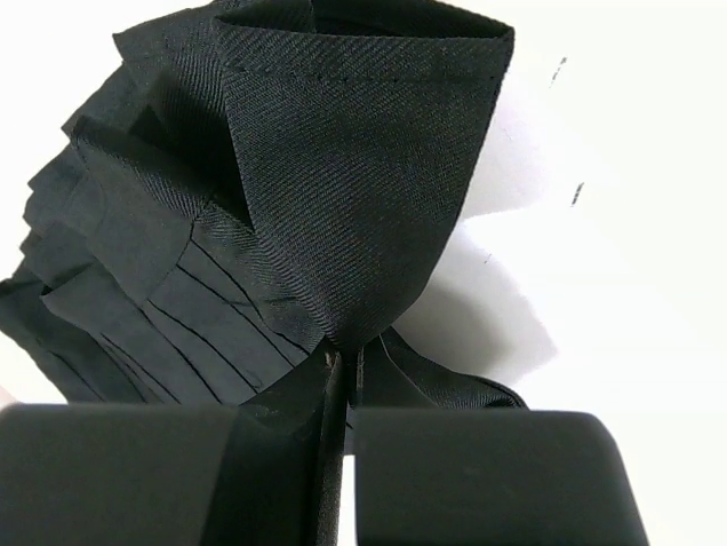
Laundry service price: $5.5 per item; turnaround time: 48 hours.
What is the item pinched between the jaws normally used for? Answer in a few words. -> Being worn as clothing
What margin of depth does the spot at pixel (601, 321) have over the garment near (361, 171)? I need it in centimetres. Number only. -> 5.3
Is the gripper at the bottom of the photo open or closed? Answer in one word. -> Closed
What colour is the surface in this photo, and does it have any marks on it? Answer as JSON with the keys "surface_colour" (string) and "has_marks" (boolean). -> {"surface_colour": "white", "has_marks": true}
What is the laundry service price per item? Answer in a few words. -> $5.5 per item
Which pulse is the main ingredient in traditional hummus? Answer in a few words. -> Chickpeas
